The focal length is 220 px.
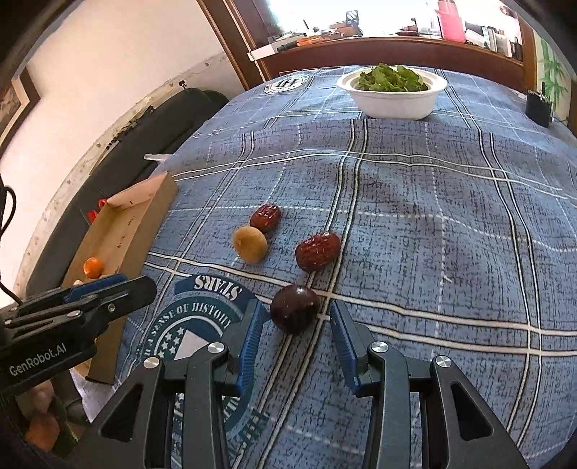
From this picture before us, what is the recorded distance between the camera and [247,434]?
0.097 meters

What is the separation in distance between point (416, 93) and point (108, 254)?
476 mm

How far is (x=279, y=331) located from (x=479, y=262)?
0.140 m

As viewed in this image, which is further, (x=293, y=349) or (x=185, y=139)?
(x=185, y=139)

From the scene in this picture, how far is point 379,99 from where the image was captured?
195mm

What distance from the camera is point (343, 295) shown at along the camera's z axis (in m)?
0.134

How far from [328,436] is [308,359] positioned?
0.160 feet

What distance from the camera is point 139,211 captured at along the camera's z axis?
1.003 ft

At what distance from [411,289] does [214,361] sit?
113mm

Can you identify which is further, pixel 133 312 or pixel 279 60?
pixel 279 60

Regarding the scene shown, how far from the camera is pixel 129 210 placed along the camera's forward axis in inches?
12.75

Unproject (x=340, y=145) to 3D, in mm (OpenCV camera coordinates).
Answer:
(52, -115, 227)

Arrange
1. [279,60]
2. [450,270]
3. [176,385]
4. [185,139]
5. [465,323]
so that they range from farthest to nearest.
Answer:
[185,139], [279,60], [450,270], [465,323], [176,385]

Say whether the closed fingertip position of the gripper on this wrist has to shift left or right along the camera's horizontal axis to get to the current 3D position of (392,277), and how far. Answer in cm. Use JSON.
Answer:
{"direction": "right", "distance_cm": 6.0}

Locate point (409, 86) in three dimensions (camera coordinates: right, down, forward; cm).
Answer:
(13.3, -18.6, 17.9)

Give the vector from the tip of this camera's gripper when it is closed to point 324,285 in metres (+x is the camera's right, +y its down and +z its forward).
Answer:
(0.019, -0.012, 0.013)

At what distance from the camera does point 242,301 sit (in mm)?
155

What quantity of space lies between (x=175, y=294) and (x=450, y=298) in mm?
216

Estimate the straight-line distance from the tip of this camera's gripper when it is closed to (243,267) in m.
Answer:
0.064

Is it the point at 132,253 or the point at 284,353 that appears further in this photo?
the point at 132,253

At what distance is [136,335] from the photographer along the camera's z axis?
0.552ft

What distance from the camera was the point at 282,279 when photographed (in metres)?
0.155

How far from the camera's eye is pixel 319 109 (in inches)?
12.07

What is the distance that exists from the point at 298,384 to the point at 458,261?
0.126 metres

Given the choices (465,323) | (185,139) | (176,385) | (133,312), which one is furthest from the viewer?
(185,139)

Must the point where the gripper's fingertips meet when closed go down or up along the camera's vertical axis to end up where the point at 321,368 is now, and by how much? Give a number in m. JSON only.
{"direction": "down", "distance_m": 0.032}

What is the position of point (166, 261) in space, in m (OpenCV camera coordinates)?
(-0.140, 0.014, 0.214)
